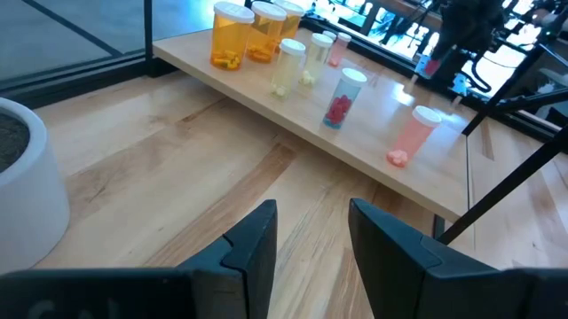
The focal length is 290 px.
<question>depth from camera for the point at x=323, y=147
I need it in centimetres. Answer in JSON.</question>
<answer>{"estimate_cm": 29.7}</answer>
<question>Say the depth of the point at x=419, y=229. I need it in centimetres. Answer in JSON.</question>
<answer>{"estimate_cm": 29.9}</answer>
<question>Pick the farther one: the point at x=406, y=193 or the point at x=36, y=162. Answer in JSON.</question>
<answer>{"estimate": "point at x=406, y=193"}</answer>
<question>Check whether the distance from the camera to the point at x=183, y=166 exceeds 12 cm. Answer in JSON.</question>
<answer>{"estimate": true}</answer>
<question>Range to the point at x=66, y=248 (centimetres)? Answer in JSON.</question>
<answer>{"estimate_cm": 18.5}</answer>
<question>What depth does the camera see the point at x=214, y=37 at (centimetres)? Answer in JSON.</question>
<answer>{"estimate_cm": 32.4}</answer>
